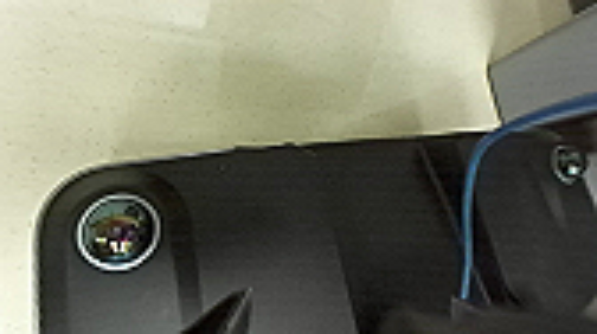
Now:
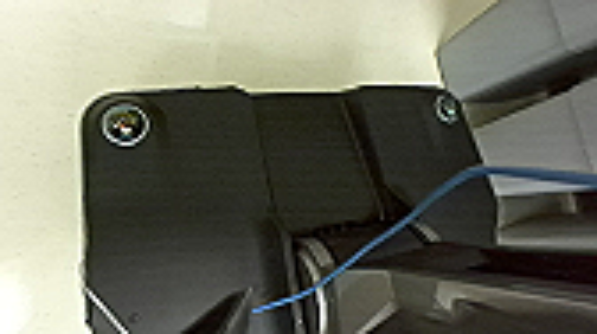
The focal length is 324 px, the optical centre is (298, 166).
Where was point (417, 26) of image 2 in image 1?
[467, 38]
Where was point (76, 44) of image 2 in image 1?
[45, 56]
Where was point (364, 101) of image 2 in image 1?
[465, 158]
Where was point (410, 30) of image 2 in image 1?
[459, 42]
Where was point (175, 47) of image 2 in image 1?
[182, 62]
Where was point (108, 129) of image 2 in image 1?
[87, 244]
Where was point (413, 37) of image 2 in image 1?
[463, 51]
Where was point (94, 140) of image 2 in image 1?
[59, 265]
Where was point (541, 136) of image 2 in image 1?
out of view
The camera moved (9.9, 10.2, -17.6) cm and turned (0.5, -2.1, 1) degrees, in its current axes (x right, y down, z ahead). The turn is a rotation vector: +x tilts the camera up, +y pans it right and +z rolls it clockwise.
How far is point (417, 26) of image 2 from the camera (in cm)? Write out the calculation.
Same point in image 1: (467, 38)
Lens distortion: small
Without the rotation = (467, 38) rotated by (-0.5, 2.1, -1) degrees = (479, 36)
Disparity in x = 479 - 417 = 62 px
Pixels from centre = 479 - 298 = 181 px
Depth = (focal length * move right - pixels from centre * move ahead) / disparity = (324 * 9.9 - 181 * (-17.6)) / 62 = (3207.6 - (-3185.6)) / 62 = 6393.2 / 62 = 103.1 cm
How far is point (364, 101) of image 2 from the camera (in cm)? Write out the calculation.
Same point in image 1: (465, 158)
Lens distortion: small
Without the rotation = (465, 158) rotated by (-0.5, 2.1, -1) degrees = (480, 158)
Disparity in x = 480 - 364 = 116 px
Pixels from centre = 480 - 298 = 182 px
Depth = (focal length * move right - pixels from centre * move ahead) / disparity = (324 * 9.9 - 182 * (-17.6)) / 116 = (3207.6 - (-3203.2)) / 116 = 6410.8 / 116 = 55.3 cm
